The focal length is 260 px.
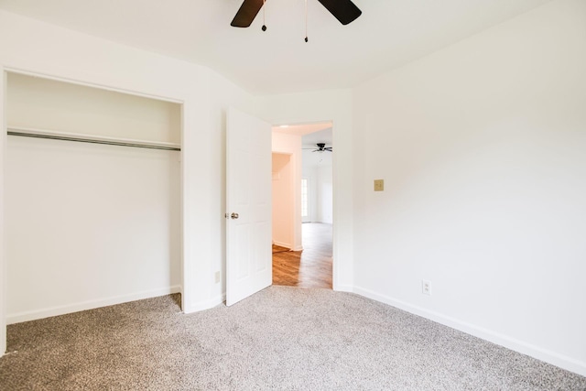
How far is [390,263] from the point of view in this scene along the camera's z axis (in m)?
2.70

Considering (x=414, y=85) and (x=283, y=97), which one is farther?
(x=283, y=97)

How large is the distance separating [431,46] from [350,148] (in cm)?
121

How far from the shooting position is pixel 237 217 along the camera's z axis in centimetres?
273

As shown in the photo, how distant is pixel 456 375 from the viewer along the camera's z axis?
1.63m

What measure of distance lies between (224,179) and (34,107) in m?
1.76

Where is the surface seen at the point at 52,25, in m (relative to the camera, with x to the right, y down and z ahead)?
(-1.76, -1.25, 1.93)

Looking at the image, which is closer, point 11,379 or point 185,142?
point 11,379

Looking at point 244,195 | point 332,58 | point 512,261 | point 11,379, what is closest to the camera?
point 11,379

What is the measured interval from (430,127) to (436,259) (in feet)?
3.88

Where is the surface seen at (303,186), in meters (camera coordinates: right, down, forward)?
(0.44, -0.39, 11.12)

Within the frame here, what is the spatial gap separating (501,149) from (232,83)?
2.59m

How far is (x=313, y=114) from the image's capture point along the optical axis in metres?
3.15

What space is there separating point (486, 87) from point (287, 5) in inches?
63.6

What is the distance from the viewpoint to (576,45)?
65.2 inches

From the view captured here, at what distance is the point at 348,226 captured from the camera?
3.05 metres

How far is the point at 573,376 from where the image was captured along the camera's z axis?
162 cm

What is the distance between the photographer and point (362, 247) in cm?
296

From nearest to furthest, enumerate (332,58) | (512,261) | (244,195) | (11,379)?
(11,379), (512,261), (332,58), (244,195)

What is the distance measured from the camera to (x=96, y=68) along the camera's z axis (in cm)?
210

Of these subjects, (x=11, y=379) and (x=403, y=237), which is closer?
(x=11, y=379)

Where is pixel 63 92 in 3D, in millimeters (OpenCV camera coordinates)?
(-2149, -969, 2465)

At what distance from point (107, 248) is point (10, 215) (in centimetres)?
77
